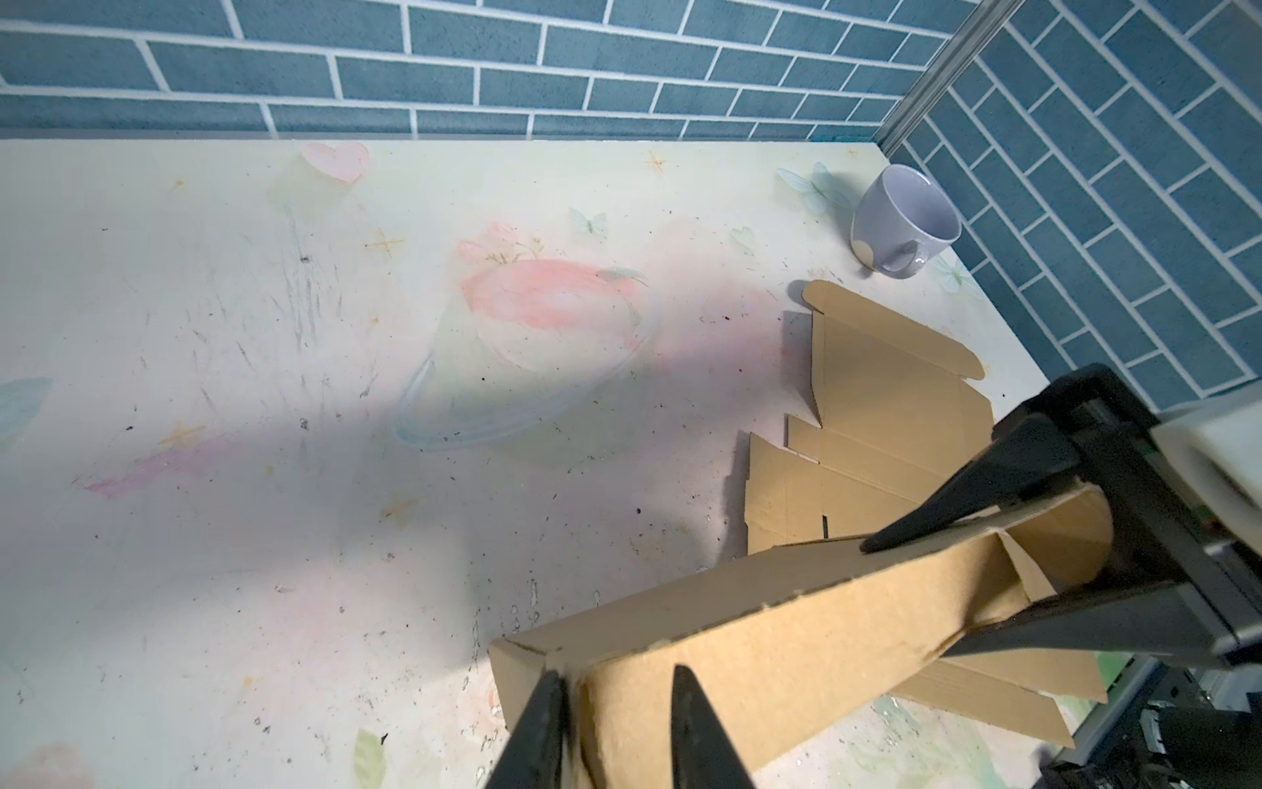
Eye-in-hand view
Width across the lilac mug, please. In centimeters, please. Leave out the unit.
10.8
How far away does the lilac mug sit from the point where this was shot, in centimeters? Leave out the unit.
51.4
